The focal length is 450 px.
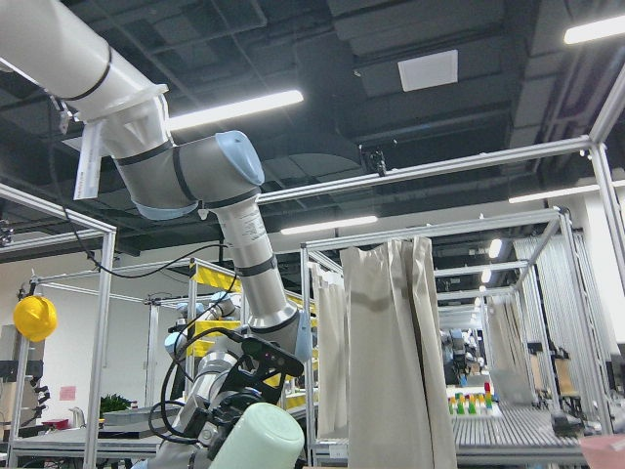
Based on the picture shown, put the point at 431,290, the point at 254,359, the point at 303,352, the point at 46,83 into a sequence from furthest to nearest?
the point at 431,290 → the point at 303,352 → the point at 46,83 → the point at 254,359

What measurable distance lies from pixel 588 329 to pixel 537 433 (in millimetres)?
531

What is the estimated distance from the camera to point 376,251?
212.9 centimetres

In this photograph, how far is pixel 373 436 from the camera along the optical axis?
1.88 m

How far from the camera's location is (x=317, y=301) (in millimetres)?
2394

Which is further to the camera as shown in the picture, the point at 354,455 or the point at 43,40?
the point at 354,455

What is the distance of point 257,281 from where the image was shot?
0.90 m

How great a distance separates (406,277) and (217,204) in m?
1.33

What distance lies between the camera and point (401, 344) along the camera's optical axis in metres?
1.92

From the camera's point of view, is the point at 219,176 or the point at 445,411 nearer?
the point at 219,176

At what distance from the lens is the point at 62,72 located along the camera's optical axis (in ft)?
2.25

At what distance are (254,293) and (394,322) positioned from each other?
47.91 inches

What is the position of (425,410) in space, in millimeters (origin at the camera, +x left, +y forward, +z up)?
(-450, 1821, -717)

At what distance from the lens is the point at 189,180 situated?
84.7 cm

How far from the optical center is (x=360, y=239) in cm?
213.7

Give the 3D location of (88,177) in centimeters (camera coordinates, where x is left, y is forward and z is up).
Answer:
(37.9, 75.9, 9.4)

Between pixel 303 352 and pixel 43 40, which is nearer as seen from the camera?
pixel 43 40

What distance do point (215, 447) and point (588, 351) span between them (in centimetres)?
174.3

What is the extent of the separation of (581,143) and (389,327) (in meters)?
1.06

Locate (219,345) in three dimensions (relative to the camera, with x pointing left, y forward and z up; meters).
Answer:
(0.148, 0.708, -0.176)

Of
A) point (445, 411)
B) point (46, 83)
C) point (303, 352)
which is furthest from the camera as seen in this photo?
point (445, 411)

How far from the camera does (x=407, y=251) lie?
2044mm

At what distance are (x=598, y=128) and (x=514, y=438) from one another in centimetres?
126.9
